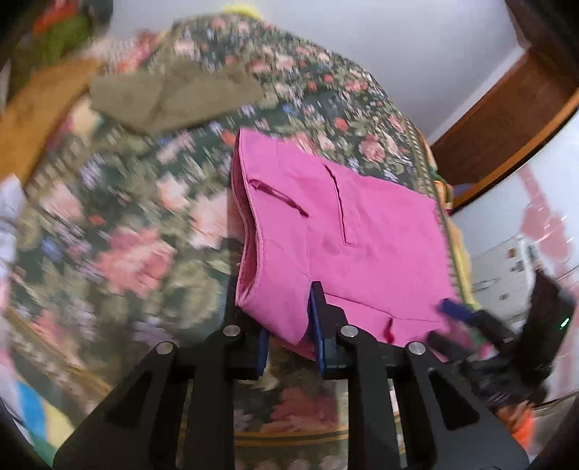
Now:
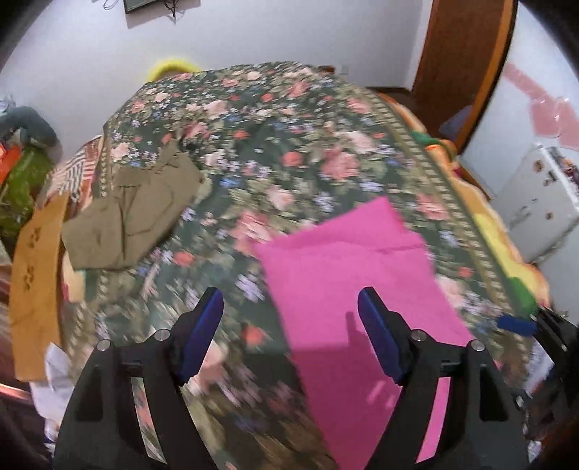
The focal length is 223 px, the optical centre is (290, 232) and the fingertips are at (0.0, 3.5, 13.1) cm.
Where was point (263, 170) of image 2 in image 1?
[319, 118]
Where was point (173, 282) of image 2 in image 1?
[211, 149]
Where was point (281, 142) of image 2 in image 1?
[337, 109]
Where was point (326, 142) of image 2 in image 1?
[370, 128]
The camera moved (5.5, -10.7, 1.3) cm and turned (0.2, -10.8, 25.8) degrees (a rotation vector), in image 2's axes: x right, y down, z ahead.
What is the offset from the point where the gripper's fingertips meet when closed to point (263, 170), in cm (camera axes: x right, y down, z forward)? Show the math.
In image 1: (319, 118)
Lens distortion: too large to triangulate
Depth ~ 29.1 cm
Right of the camera ~ -3.6 cm
Down from the camera ~ -8.4 cm
From the fingertips = (right, down, depth) - fingertips = (-3.6, -8.4, 29.1) - (0.0, 3.5, 13.1) = (-3.6, -11.9, 16.0) cm
Would the fingertips close on that exact spot? no
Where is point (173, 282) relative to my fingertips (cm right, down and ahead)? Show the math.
In image 1: (211, 149)
Lens distortion: too large to triangulate
Depth ~ 21.7 cm
Right of the camera ~ -12.9 cm
Down from the camera ~ 5.4 cm
From the fingertips = (right, down, depth) - fingertips = (-12.9, 5.4, 21.7) - (0.0, 3.5, 13.1) = (-12.9, 1.9, 8.6) cm
Would the fingertips close on that exact spot? no
